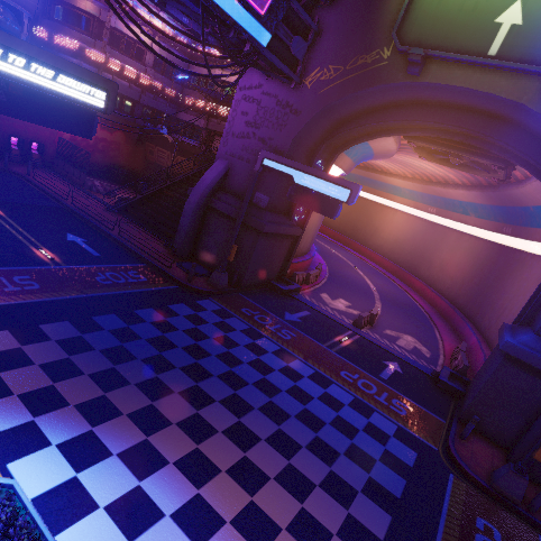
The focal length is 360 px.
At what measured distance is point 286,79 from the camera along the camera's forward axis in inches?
728

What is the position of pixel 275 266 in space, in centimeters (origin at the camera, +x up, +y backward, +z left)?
(14, -2320, -22)

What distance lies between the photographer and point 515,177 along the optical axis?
2538 cm

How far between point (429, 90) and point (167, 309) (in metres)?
14.7

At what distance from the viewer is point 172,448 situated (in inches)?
325

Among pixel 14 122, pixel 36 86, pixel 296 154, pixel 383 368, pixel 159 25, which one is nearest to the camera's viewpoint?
pixel 36 86

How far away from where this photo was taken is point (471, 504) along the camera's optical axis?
1073 cm

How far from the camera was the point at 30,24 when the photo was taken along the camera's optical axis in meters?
29.0

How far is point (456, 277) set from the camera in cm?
3659

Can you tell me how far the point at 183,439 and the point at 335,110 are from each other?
55.5ft

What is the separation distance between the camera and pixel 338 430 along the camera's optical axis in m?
11.6

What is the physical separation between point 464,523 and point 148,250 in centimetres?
1846

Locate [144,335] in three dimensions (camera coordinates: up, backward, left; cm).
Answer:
(-237, -1250, 460)

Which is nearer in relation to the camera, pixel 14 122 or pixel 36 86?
pixel 36 86

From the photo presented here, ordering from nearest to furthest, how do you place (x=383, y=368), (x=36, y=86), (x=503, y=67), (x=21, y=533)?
1. (x=21, y=533)
2. (x=36, y=86)
3. (x=503, y=67)
4. (x=383, y=368)

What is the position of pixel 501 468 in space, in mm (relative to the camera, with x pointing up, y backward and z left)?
(-6664, -12056, -7638)

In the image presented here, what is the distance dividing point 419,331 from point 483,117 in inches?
588

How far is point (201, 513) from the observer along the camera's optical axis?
7.00m

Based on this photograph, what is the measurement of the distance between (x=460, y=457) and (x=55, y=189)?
28.8 m

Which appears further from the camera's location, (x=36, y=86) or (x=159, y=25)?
(x=159, y=25)

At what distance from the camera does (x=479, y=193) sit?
32854 millimetres

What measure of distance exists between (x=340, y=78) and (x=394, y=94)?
262 cm

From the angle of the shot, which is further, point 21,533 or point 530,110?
point 530,110
